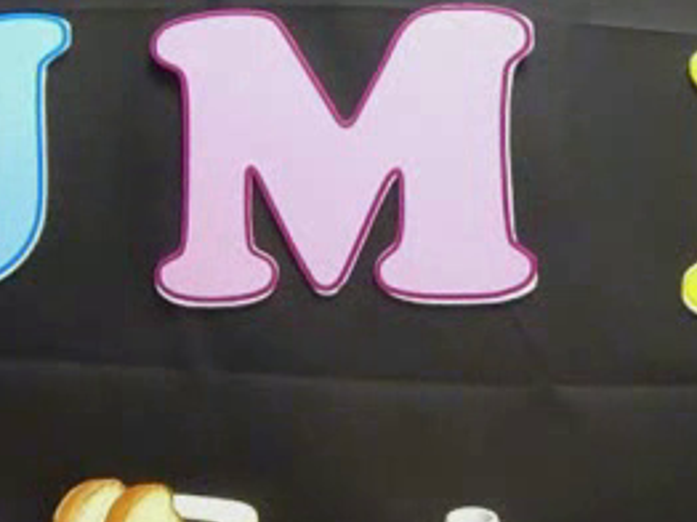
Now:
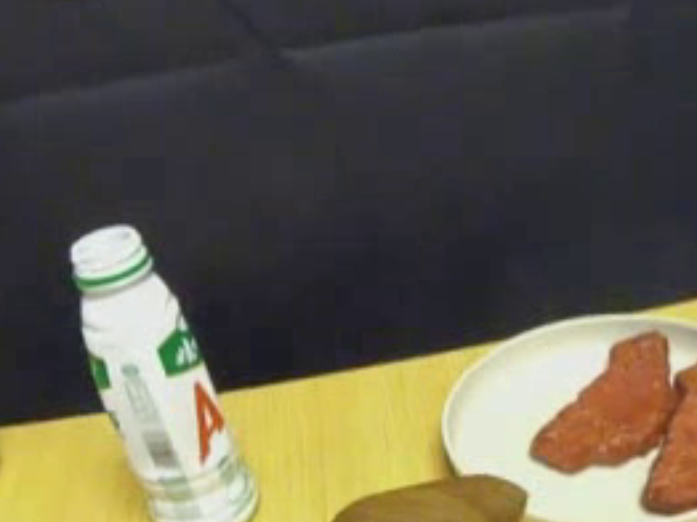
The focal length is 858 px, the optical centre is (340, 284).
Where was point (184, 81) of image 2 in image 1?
[483, 388]
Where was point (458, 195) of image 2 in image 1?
[659, 508]
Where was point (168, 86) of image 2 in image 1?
[469, 390]
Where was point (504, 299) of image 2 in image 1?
out of view
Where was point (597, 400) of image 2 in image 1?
out of view
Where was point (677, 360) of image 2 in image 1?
out of view
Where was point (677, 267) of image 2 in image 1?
out of view
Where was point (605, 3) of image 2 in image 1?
out of view
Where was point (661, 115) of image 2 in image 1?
out of view
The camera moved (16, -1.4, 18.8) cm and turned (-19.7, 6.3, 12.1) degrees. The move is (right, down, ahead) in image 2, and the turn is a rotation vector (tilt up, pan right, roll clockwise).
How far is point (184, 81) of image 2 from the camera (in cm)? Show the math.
Same point in image 1: (483, 388)
Lens distortion: too large to triangulate
Estimated depth ≈ 63.9 cm
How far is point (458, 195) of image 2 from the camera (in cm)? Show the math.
Same point in image 1: (659, 508)
Lens distortion: too large to triangulate
Estimated depth ≈ 71.2 cm
